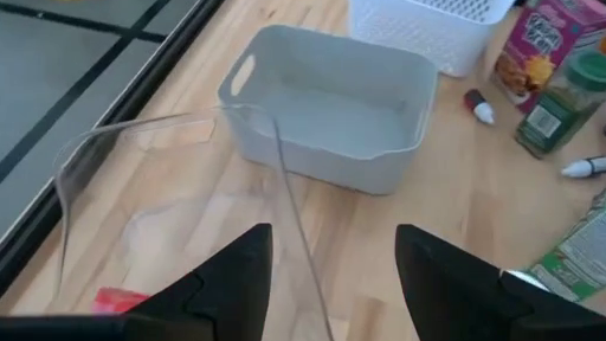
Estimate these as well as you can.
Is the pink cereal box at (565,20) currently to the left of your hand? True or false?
false
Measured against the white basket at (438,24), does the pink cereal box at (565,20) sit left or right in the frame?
right
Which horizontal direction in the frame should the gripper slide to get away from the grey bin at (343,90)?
left
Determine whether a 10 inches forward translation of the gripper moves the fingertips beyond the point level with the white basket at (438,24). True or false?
false
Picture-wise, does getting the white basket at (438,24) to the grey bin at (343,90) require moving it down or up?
down
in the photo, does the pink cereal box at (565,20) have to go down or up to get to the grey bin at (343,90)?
down
